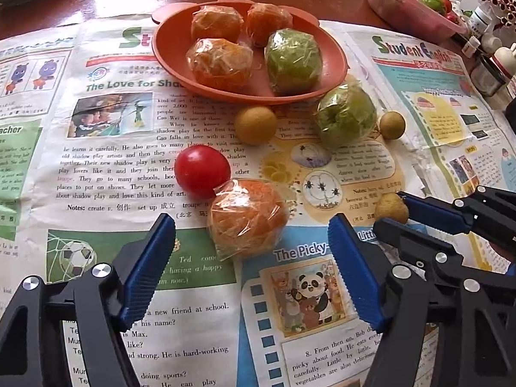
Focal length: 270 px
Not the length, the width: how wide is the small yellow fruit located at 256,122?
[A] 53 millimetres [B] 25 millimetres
B
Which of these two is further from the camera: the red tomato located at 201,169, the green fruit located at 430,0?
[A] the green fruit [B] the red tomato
A
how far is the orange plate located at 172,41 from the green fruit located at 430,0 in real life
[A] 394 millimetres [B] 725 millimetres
A
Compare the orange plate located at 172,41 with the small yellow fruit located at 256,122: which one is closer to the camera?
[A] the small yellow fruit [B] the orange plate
A
